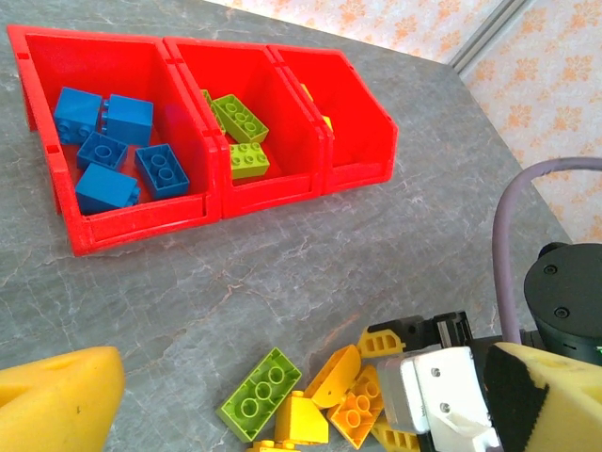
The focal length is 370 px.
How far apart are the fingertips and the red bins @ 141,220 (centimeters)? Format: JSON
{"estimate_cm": 23.2}
